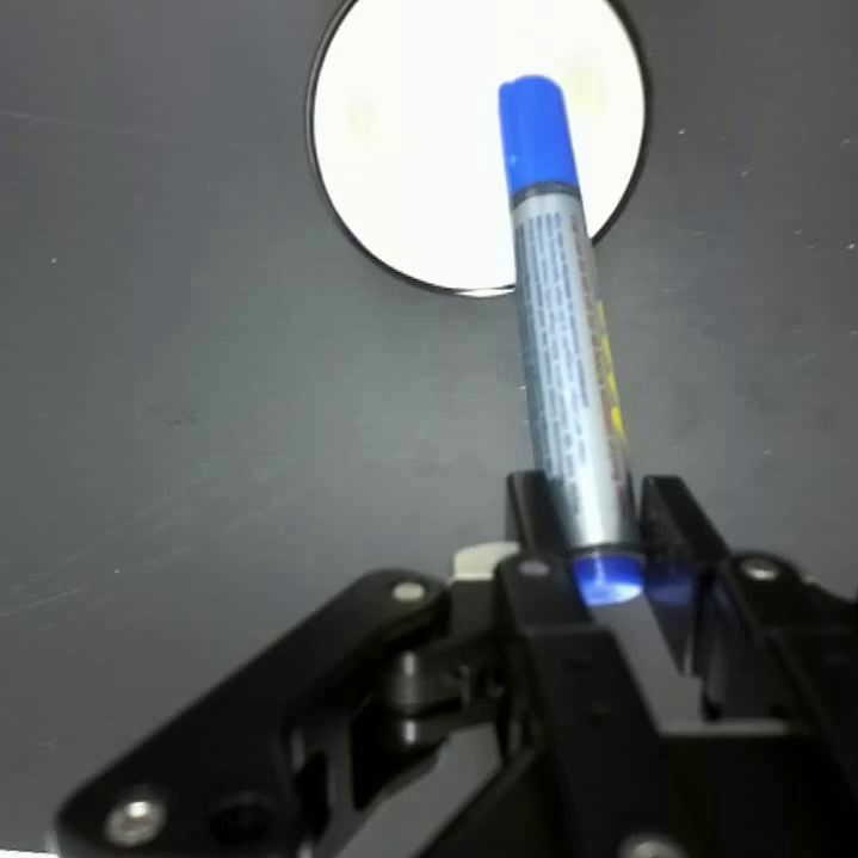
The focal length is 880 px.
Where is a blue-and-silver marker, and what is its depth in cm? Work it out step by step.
Position in the image: (563, 338)
Endpoints: (522, 347), (606, 334)
Span in the image = √((606 - 522)² + (347 - 334)²) = 85 px
Real span ≈ 1.8 cm
Depth = focal length · real span / span in the image = 880 · 1.8 / 85 = 18.6 cm
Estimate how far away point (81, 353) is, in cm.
37.3
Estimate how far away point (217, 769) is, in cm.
8.7
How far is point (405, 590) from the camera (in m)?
0.12
